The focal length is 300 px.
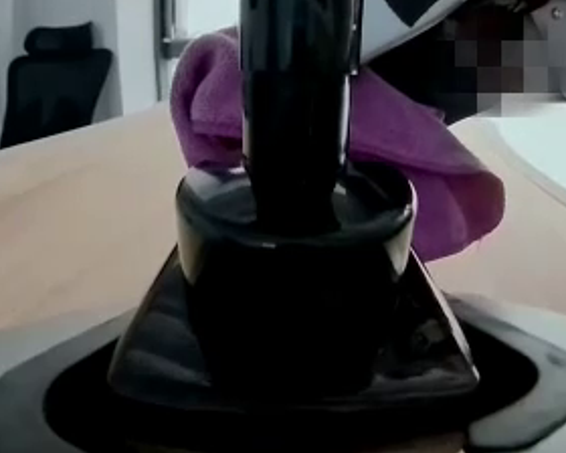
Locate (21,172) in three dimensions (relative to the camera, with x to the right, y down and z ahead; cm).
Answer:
(-29.2, -4.3, 28.2)

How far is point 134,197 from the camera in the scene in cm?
24.7

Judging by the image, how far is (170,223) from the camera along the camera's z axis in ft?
0.701

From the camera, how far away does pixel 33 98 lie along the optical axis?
100.8 cm

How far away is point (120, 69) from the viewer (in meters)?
1.122

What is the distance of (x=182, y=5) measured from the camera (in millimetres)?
1215

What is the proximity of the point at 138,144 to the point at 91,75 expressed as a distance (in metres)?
1.027

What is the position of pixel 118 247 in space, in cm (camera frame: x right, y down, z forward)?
(-10.4, 1.7, 18.6)

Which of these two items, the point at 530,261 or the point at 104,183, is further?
the point at 104,183

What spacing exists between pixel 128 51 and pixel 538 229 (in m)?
1.500

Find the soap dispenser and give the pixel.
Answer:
(292,53)

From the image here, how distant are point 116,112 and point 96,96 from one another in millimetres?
159

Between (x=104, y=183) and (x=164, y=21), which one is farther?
(x=164, y=21)

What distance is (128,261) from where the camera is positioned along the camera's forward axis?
0.574ft

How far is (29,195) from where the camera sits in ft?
0.784

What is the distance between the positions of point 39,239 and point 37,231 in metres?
0.013

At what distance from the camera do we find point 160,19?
120.6cm
